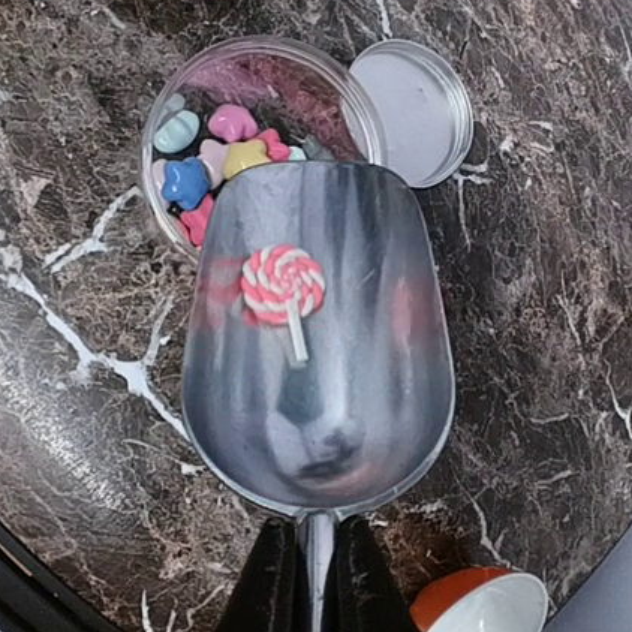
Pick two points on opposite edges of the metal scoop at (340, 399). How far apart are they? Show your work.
True size ≈ 5.5 cm
Edge pixels: (183, 399), (454, 399)
Apparent size = 454 - 183 = 271 px
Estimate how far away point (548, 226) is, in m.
0.33
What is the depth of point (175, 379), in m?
0.25
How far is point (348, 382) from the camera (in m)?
0.10
